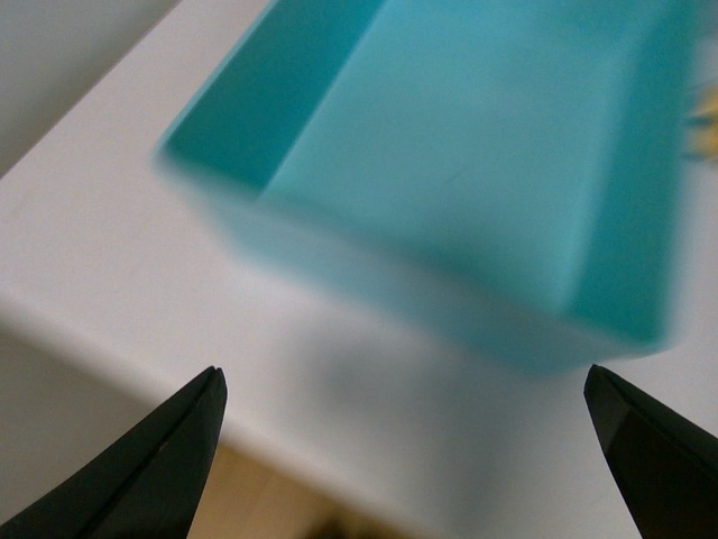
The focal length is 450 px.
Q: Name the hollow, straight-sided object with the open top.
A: an open box or bin
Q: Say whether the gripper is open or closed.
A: The gripper is open.
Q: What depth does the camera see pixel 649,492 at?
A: The range from the camera to pixel 649,492 is 8.2 cm.
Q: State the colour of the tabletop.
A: The tabletop is white.
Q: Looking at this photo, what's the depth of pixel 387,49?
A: Relative to the camera, pixel 387,49 sits at a depth of 37.2 cm.
